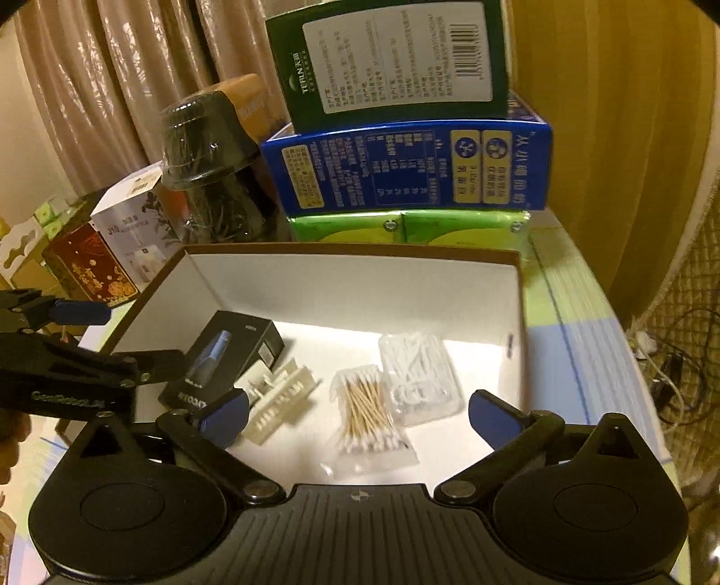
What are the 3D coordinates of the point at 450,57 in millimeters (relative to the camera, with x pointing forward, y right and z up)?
(212, 76, 210)

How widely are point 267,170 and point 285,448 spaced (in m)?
0.300

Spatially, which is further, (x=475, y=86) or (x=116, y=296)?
(x=116, y=296)

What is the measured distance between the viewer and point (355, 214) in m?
0.348

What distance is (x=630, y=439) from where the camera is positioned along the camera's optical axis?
61 mm

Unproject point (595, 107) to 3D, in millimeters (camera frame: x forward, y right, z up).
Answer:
(366, 382, 330)

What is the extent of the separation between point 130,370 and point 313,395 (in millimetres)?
200

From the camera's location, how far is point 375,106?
0.854 ft

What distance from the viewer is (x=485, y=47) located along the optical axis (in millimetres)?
197

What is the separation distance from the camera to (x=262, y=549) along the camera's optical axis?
0.135 feet

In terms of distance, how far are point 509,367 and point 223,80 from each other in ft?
4.532

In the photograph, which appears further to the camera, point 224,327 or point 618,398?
point 224,327

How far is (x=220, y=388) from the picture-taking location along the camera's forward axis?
28.7 cm

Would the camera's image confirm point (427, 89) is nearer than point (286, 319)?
Yes

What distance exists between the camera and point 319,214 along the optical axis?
36.0 cm

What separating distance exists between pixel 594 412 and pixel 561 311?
0.409 feet

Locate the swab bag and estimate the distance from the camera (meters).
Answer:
(366, 416), 0.274 meters

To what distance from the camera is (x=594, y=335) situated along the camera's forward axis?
11.65 inches
